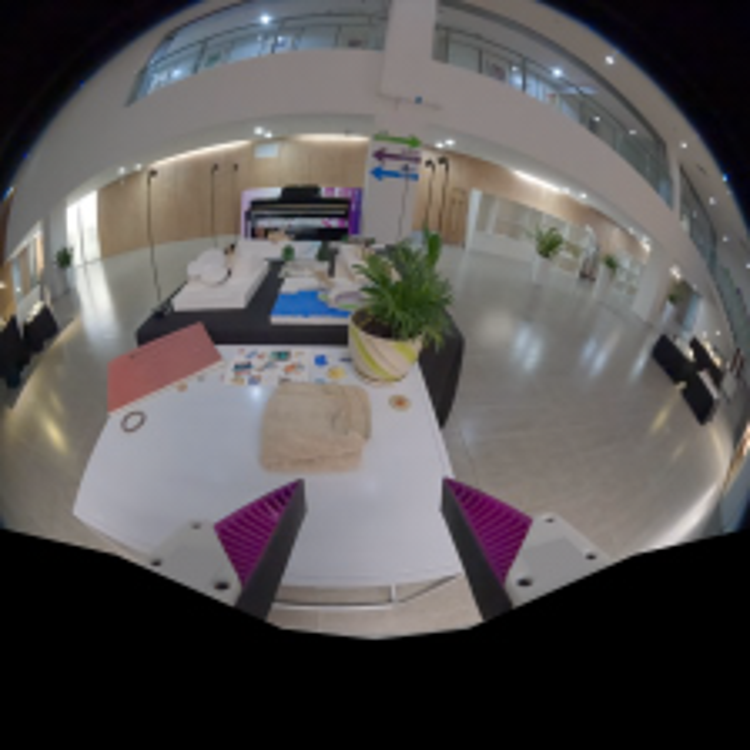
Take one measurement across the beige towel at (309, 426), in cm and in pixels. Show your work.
Real size: about 21.7 cm
Endpoints: (262, 426), (369, 426)
Size in the image = 369 - 262 = 107 px
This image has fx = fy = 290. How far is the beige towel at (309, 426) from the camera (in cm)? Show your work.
Distance = focal length * real size / size in the image = 290 * 21.7 / 107 = 58.8 cm
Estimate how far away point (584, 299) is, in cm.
466.3
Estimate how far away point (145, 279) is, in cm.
323.8
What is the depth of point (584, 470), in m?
1.548
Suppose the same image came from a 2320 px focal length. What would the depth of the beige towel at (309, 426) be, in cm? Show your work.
Distance = focal length * real size / size in the image = 2320 * 21.7 / 107 = 470.5 cm
